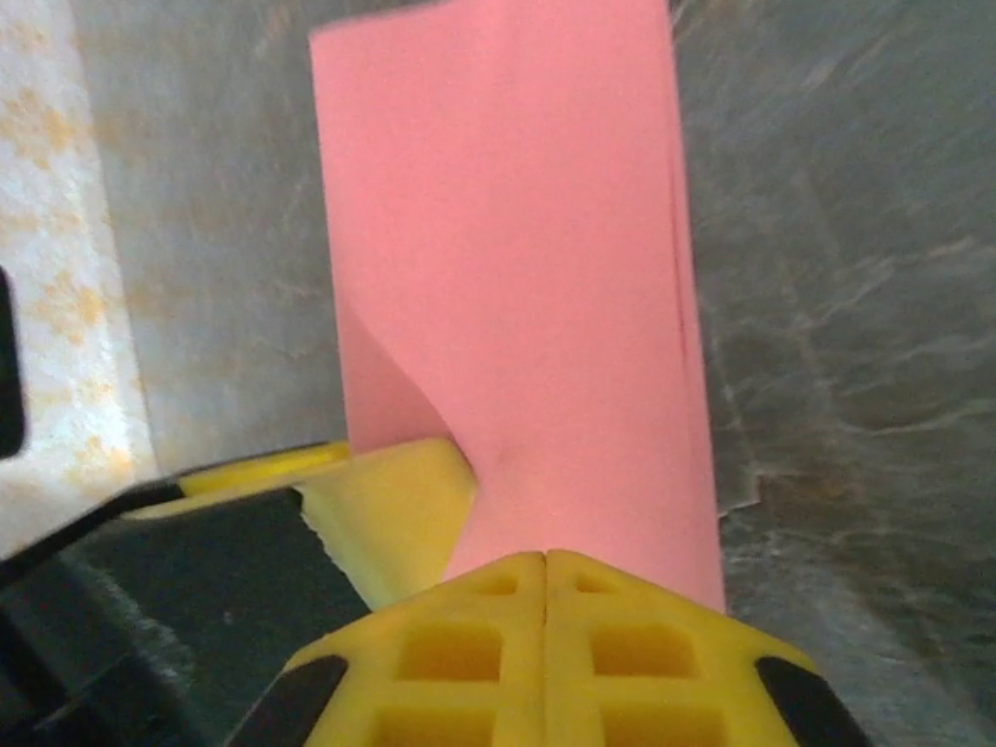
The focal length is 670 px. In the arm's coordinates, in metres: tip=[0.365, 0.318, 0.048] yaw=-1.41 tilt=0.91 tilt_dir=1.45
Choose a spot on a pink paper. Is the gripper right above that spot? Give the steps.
Pink paper: at (499, 119)
Where the gripper would land: (678, 523)
Offset right in the picture ≈ -0.046 m
Offset up in the picture ≈ 0.066 m
Picture right, in the arm's axes = (cos(yaw), sin(yaw)) = (cos(-1.41), sin(-1.41)) = (0.160, -0.987)
Picture up, in the arm's axes = (-sin(yaw), cos(yaw)) = (0.987, 0.160)
Move = offset right × picture right + offset up × picture up = -0.046 × (0.160, -0.987) + 0.066 × (0.987, 0.160) = (0.058, 0.056) m
Goal = tip + move = (0.365, 0.318) + (0.058, 0.056) = (0.423, 0.374) m
Distance to move = √(0.058² + 0.056²) = 0.081 m
Lined up (within 0.02 m)? 0.081 ≥ 0.02, so no
